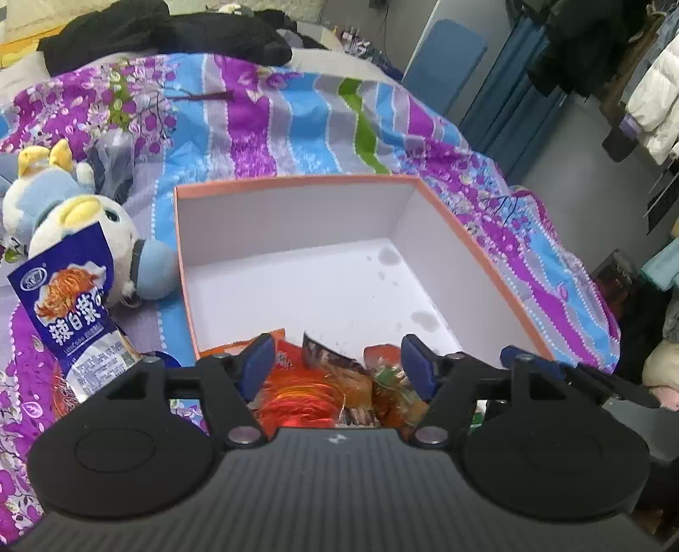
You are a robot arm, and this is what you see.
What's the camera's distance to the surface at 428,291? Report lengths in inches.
Roughly 17 in.
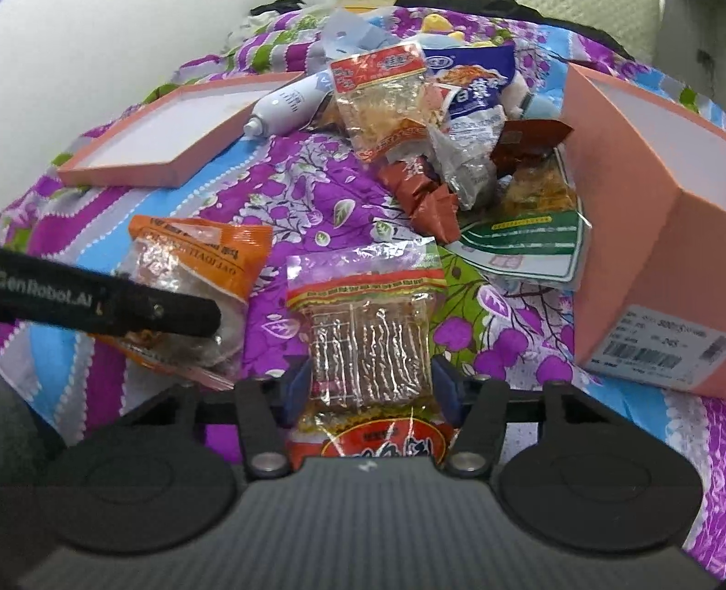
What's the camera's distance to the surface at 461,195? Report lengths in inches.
Roughly 9 in.
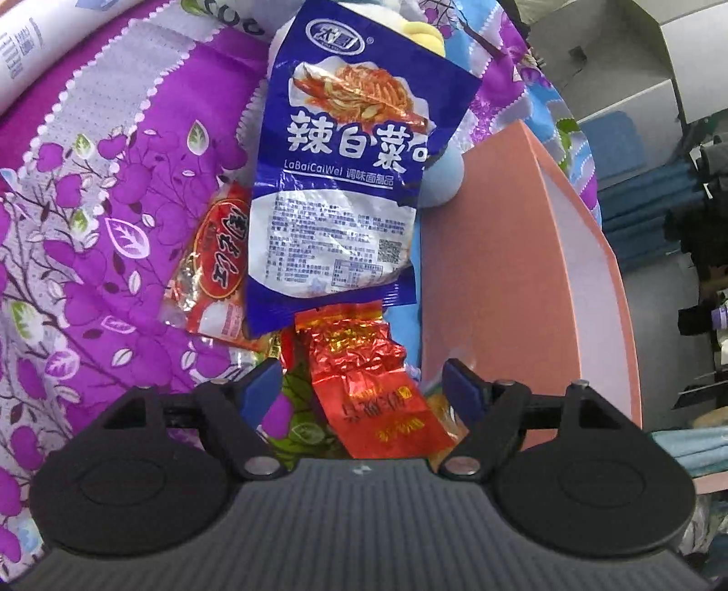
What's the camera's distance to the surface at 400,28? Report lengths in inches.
Roughly 6 in.
